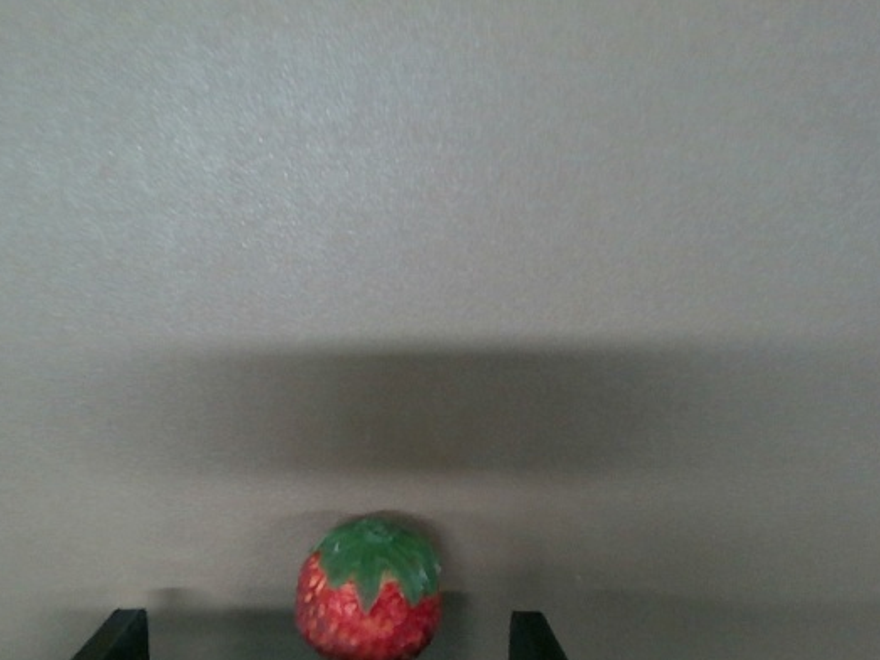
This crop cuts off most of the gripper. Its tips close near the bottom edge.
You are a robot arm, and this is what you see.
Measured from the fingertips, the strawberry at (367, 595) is 3.1cm away.
